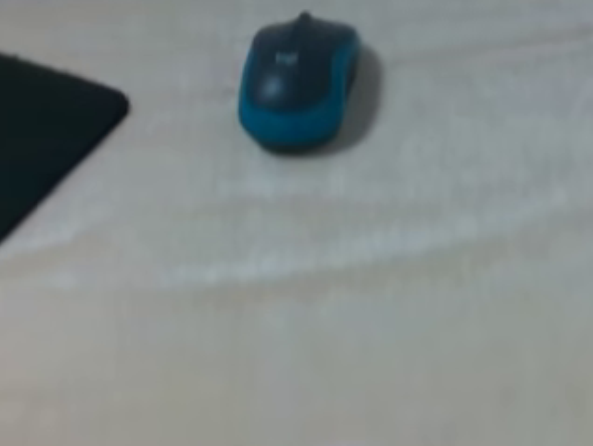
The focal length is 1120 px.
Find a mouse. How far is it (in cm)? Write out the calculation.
Location: (297, 83)
Edge pixels: (242, 68), (348, 99)
Size in the image = √((348 − 242)² + (99 − 68)²) = 110 px
True size ≈ 5.5 cm
Distance from the camera = focal length × true size ÷ size in the image = 1120 × 5.5 ÷ 110 = 56.0 cm
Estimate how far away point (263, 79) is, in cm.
55.3
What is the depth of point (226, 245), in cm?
53.1
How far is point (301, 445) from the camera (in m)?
0.45
